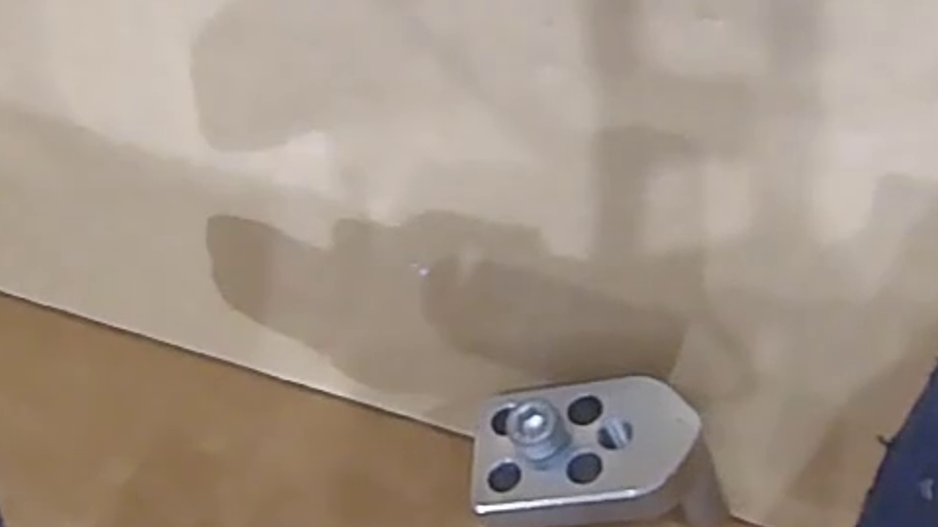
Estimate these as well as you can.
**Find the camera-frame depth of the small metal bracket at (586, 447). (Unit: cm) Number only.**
16.9

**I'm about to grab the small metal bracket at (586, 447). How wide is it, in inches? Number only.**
1.0

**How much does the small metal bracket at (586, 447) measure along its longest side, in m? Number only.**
0.043

